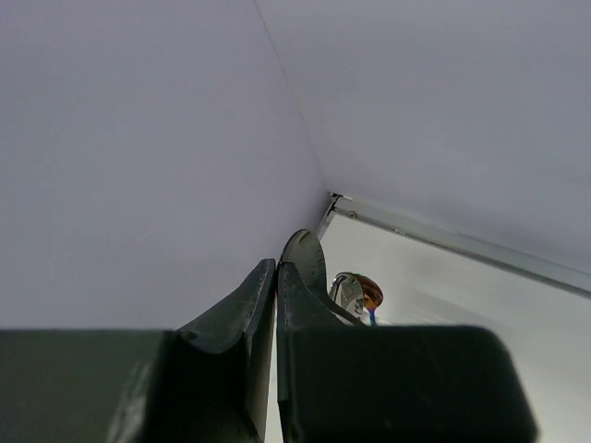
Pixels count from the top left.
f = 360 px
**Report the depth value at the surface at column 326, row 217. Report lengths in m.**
0.593m

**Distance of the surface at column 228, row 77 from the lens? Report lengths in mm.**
357mm

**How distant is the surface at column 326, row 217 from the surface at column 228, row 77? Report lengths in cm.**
29.6cm

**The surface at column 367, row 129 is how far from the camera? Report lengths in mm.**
422mm

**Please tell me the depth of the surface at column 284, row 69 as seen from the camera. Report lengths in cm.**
41.0cm

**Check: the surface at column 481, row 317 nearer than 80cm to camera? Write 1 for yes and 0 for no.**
1

